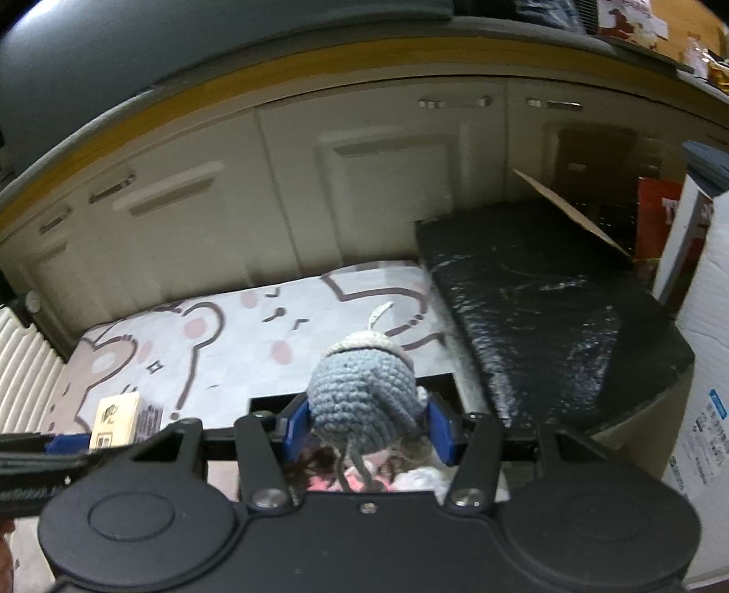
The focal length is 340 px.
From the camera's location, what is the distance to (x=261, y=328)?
471mm

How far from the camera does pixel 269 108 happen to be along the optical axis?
1.201 ft

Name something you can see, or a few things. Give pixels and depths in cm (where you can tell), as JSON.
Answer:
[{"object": "ribbed white panel", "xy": [28, 351]}, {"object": "blue-grey crochet toy", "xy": [365, 392], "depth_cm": 11.6}, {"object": "red box", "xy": [656, 219]}, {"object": "black wrapped block", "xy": [547, 310], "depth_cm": 31.2}]

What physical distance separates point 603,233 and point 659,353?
15.3cm

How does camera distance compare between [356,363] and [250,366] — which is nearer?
[356,363]

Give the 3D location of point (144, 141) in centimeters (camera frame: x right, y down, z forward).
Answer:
(-31.6, -24.4, 34.3)

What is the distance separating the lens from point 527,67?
13.08 inches

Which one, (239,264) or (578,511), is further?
(239,264)

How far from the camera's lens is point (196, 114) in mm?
338

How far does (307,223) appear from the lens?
0.494 metres

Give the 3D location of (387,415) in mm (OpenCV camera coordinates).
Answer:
(5, 35, 116)

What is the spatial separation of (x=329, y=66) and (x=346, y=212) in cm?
21.9

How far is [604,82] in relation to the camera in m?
0.334

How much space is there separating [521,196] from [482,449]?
52.1 centimetres

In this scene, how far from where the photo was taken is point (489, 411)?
0.911 feet

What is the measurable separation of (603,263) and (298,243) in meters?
0.437

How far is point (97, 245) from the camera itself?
447 mm
